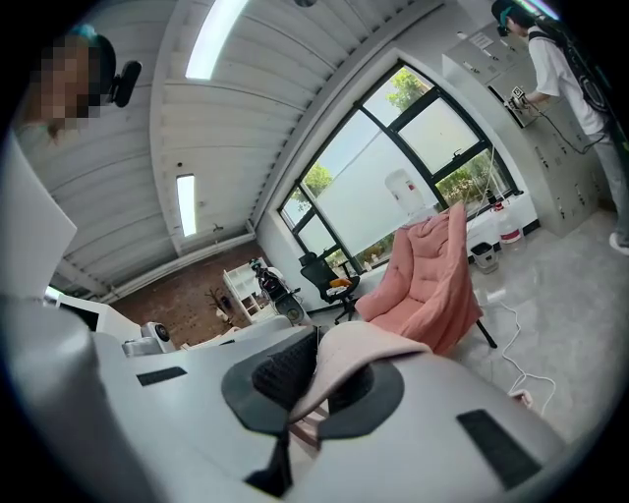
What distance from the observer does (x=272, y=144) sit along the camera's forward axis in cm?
204.1

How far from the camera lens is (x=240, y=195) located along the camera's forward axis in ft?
8.747

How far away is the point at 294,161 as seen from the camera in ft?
7.702

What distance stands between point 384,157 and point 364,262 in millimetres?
1778

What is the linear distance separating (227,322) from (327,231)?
9.163 feet

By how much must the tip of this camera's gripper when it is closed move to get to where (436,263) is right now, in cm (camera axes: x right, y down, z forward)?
(71.5, 0.5, 64.3)

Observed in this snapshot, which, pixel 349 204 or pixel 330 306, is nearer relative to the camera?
pixel 349 204

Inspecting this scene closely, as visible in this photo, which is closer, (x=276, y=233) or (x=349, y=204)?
(x=349, y=204)

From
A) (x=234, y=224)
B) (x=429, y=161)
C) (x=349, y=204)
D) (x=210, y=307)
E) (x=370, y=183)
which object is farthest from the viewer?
(x=234, y=224)

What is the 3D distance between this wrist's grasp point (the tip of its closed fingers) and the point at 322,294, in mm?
2217

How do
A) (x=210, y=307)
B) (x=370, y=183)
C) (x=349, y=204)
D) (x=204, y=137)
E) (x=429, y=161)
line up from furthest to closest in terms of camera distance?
(x=210, y=307) > (x=349, y=204) > (x=370, y=183) > (x=429, y=161) > (x=204, y=137)

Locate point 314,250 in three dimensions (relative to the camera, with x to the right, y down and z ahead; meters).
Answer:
(-0.079, -0.088, 3.288)

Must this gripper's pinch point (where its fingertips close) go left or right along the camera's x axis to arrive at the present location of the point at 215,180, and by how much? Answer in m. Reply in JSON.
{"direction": "left", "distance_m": 1.606}

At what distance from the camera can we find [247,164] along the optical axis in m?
2.101

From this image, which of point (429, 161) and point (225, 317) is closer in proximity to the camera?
point (429, 161)

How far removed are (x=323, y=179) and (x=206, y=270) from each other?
3.239m

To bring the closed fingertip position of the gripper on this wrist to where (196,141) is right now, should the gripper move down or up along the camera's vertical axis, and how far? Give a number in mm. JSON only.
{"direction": "up", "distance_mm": 1387}

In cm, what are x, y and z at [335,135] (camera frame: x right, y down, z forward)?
(29.4, -194.7, 205.3)

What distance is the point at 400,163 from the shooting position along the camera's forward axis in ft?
5.643

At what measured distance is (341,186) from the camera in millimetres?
2394

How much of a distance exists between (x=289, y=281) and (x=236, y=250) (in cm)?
162.5

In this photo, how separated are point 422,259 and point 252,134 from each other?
8.098 feet

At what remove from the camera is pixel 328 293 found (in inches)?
85.22

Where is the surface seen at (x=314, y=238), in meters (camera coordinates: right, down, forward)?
(-0.055, -0.335, 3.148)

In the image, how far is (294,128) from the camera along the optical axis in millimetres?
1952

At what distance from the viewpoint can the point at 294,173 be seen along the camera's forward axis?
2603mm

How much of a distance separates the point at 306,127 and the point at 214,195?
74.86 inches
